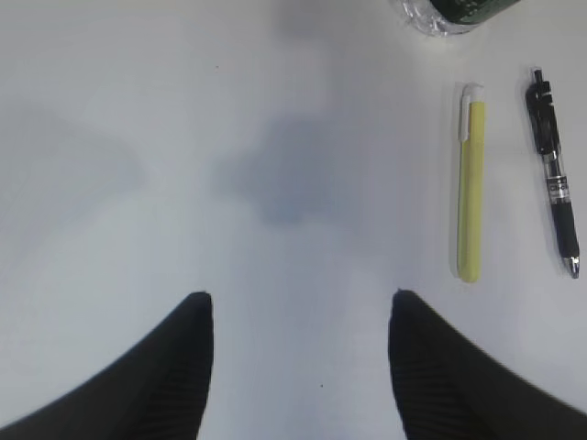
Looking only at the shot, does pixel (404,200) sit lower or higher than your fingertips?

Higher

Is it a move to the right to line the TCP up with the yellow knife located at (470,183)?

Yes

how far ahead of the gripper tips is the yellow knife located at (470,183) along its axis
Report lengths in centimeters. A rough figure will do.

18 centimeters

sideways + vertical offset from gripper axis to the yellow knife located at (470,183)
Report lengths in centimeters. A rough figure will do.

11 centimeters to the right, 2 centimeters down

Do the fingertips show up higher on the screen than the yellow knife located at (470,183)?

No

